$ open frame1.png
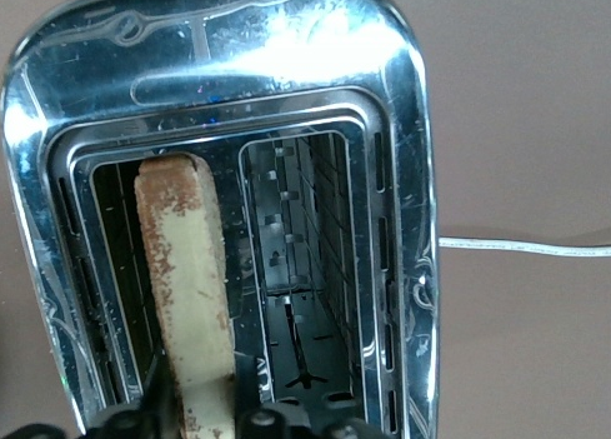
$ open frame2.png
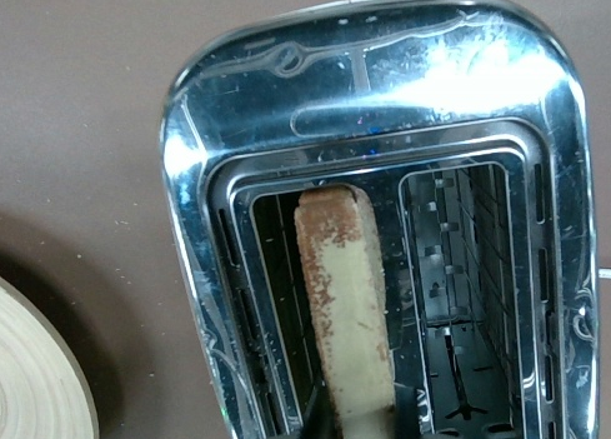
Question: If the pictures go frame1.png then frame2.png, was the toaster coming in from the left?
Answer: yes

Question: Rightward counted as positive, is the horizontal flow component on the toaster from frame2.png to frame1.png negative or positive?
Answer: negative

